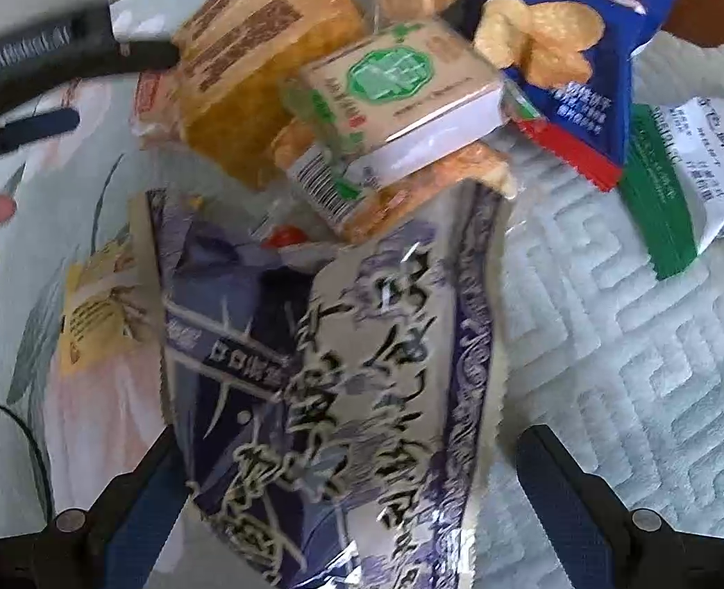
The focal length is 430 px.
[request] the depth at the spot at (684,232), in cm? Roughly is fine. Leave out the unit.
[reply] 10
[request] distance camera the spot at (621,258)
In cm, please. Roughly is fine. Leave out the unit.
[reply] 12
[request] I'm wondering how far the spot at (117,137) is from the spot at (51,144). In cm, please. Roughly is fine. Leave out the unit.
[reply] 13
